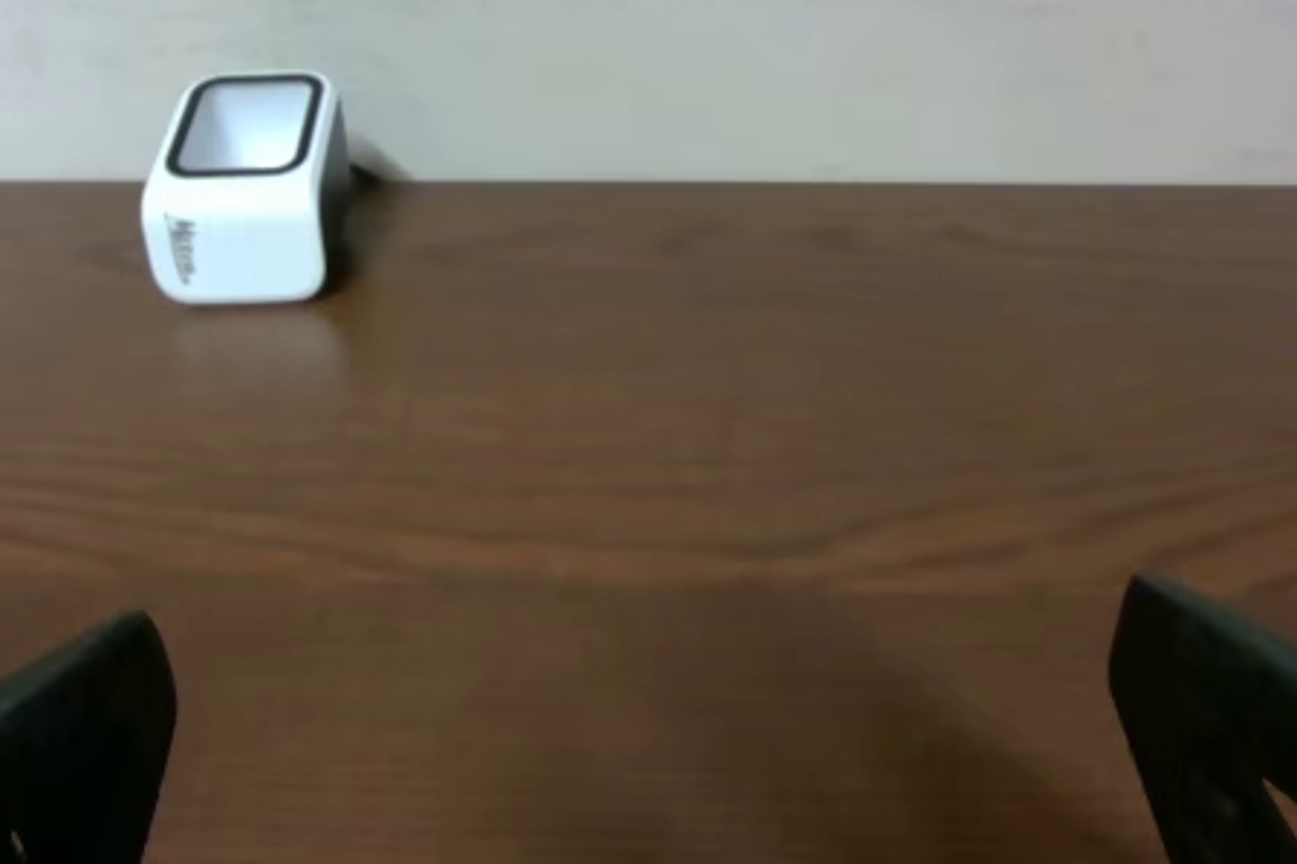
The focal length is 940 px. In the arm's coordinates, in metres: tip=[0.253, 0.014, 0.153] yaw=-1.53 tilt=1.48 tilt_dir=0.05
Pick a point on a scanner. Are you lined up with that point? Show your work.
Scanner: at (238, 189)
Spot straight below the gripper: below the image
Error right in the image ≈ -0.188 m
Error up in the image ≈ 0.360 m
Image right, in the arm's axes = (cos(yaw), sin(yaw)) = (cos(-1.53), sin(-1.53)) = (0.041, -0.999)
Image up, in the arm's axes = (-sin(yaw), cos(yaw)) = (0.999, 0.041)
Move = error right × image right + error up × image up = -0.188 × (0.041, -0.999) + 0.360 × (0.999, 0.041) = (0.352, 0.203) m
New position = tip + move = (0.253, 0.014) + (0.352, 0.203) = (0.605, 0.217) m
Length of the move = √(0.352² + 0.203²) = 0.406 m
Lined up (within 0.02 m)? 0.406 ≥ 0.02, so no
